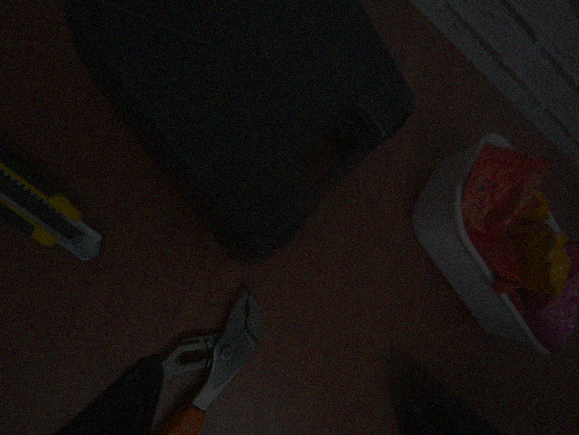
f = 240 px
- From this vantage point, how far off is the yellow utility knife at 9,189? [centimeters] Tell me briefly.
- Looks like 15 centimetres.
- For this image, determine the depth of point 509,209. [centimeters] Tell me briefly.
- Approximately 25 centimetres.
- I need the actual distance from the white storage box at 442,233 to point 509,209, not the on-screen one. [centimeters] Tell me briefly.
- 6 centimetres or so.
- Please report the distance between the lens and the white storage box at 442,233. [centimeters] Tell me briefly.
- Around 28 centimetres.
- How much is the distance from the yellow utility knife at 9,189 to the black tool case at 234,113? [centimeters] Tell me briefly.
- Straight line: 15 centimetres.
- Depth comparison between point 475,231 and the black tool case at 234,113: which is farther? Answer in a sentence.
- It's point 475,231.
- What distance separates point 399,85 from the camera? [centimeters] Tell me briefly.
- 25 centimetres, roughly.
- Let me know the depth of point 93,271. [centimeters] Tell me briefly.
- 17 centimetres or so.
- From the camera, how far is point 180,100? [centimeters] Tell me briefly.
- 15 centimetres, roughly.
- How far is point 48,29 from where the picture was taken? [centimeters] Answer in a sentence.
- The depth is 18 centimetres.
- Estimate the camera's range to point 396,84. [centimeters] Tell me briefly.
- About 24 centimetres from the camera.
